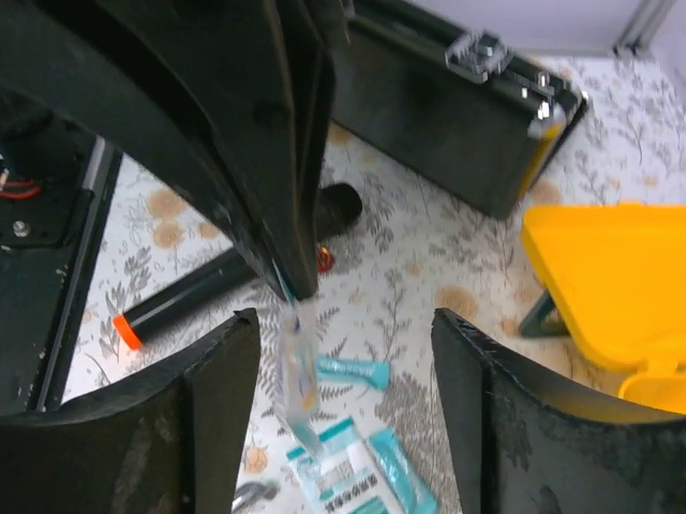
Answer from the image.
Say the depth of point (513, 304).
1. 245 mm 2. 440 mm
2
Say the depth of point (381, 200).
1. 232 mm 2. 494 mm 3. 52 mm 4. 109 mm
2
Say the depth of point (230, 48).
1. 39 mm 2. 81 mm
2
